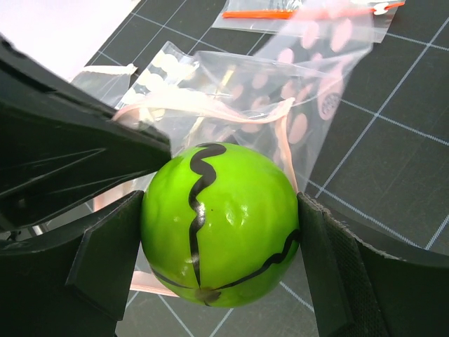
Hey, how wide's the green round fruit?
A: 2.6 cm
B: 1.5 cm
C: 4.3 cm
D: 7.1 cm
D: 7.1 cm
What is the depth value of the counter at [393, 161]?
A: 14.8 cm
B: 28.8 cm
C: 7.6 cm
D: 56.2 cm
B: 28.8 cm
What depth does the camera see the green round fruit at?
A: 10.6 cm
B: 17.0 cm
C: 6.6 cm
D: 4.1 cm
A: 10.6 cm
